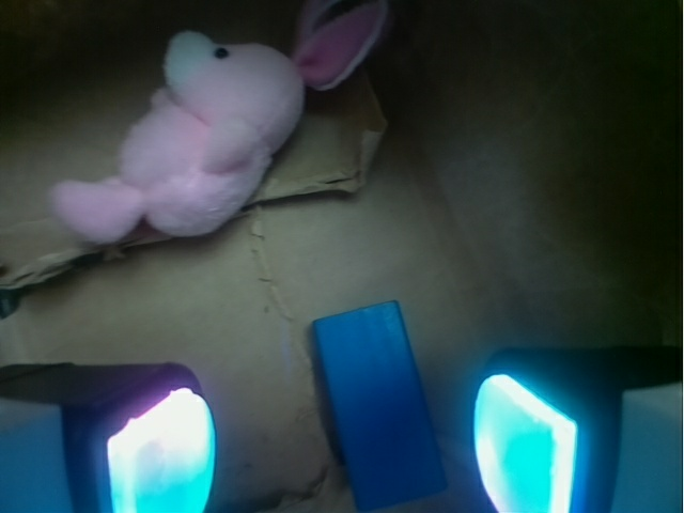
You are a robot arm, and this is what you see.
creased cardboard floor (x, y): (192, 310)
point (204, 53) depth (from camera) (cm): 9.7
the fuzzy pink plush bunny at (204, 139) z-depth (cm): 9.7
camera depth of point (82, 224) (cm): 9.2
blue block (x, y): (377, 402)
